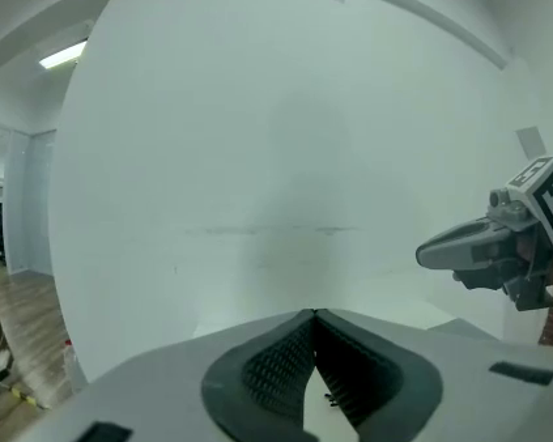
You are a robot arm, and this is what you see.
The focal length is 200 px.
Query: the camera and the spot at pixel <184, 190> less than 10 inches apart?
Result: No
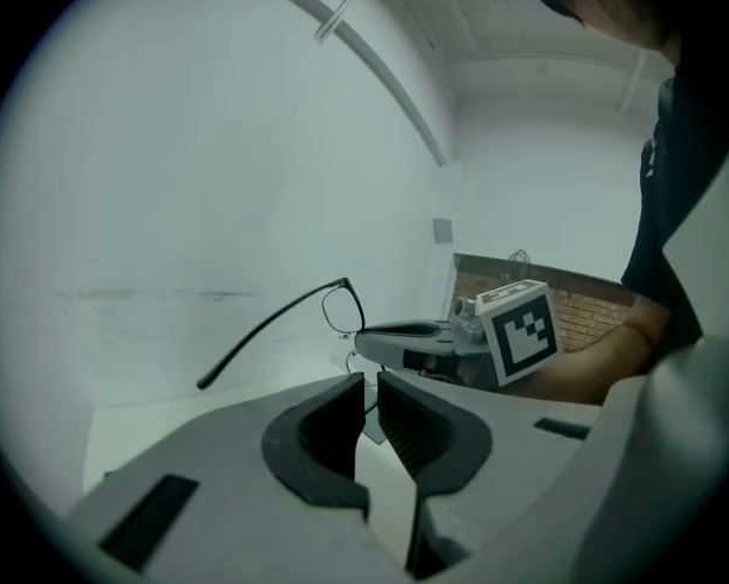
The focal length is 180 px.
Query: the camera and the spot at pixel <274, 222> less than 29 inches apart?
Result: Yes
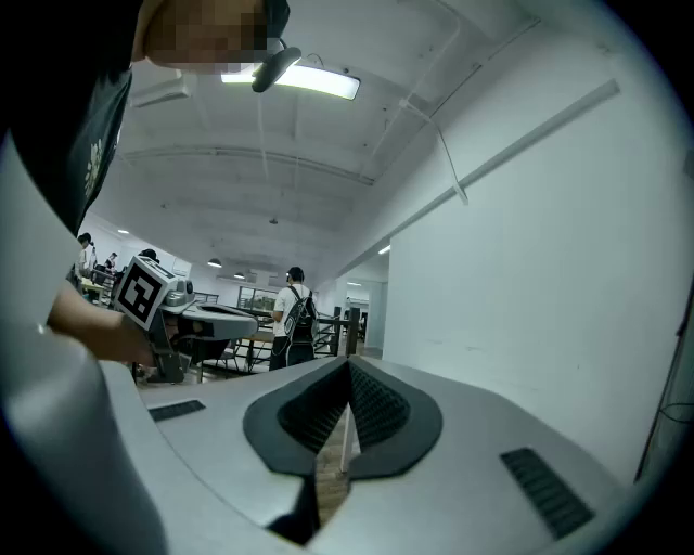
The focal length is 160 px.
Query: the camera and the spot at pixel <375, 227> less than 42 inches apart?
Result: No
